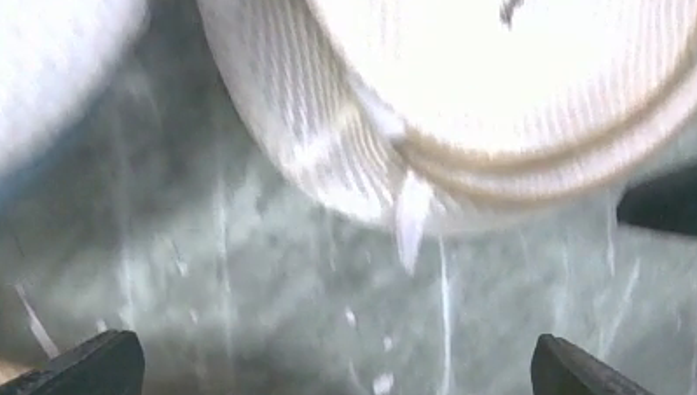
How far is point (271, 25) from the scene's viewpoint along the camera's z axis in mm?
206

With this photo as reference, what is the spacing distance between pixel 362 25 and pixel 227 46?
3.6 centimetres

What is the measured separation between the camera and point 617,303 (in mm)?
298

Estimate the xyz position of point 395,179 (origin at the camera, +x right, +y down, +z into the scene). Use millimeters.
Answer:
(15, -5, 231)

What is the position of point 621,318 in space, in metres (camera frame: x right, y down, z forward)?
(0.111, 0.049, 0.300)

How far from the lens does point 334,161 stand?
0.746 ft

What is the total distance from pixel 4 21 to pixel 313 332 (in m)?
0.157

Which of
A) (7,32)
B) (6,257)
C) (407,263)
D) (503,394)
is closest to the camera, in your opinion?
(7,32)

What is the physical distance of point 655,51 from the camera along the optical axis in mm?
244

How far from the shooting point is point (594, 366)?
12.0 centimetres

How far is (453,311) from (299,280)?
0.199 feet

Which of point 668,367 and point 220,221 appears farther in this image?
point 668,367

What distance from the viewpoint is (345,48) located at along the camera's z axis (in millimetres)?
202

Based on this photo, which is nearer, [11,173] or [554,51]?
[11,173]

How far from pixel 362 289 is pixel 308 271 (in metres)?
0.021

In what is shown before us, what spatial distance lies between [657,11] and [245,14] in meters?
0.132

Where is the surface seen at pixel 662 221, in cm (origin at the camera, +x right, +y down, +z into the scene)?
(9.3, 0.7, 22.0)

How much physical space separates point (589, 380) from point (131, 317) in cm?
14.9

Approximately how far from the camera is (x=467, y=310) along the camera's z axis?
10.62 inches

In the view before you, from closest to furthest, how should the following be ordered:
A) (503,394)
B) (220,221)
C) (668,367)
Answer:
(220,221) → (503,394) → (668,367)

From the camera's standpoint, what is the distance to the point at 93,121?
0.699 feet

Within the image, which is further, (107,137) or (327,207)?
(327,207)

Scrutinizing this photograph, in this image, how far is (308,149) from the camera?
22.3 cm
